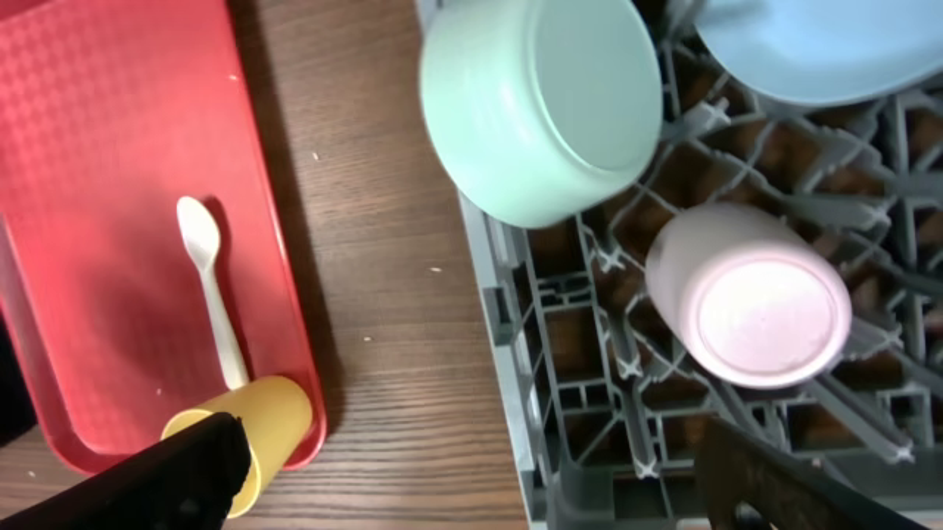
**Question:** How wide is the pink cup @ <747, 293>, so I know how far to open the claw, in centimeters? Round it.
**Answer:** 6 centimetres

